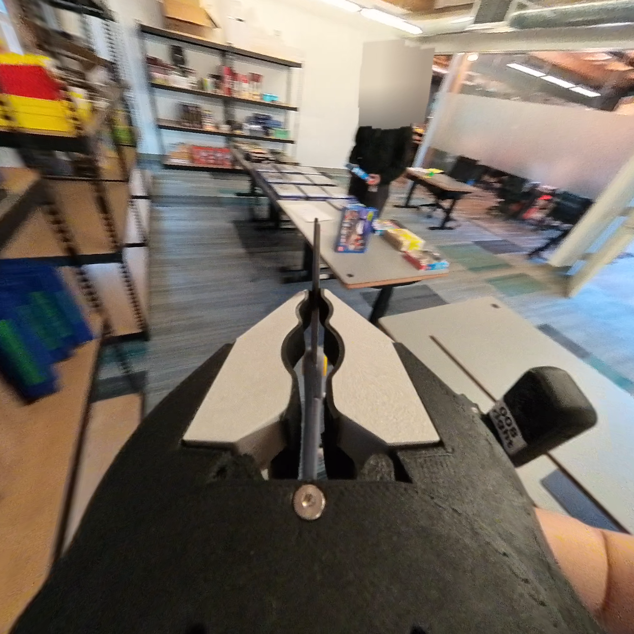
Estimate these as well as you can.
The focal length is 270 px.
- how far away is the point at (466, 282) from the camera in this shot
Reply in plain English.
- In camera coordinates, the point at (466, 282) has a depth of 325.0 cm.
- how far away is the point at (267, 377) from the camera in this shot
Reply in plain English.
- In camera coordinates, the point at (267, 377) has a depth of 8.2 cm.
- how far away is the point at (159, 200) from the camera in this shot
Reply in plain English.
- In camera coordinates, the point at (159, 200) has a depth of 364.8 cm.
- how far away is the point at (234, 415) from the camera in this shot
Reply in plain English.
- In camera coordinates, the point at (234, 415) has a depth of 7.1 cm.
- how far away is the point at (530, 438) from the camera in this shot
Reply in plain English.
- In camera coordinates, the point at (530, 438) has a depth of 19.2 cm.
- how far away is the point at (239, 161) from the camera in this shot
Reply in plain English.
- In camera coordinates, the point at (239, 161) has a depth of 327.5 cm.
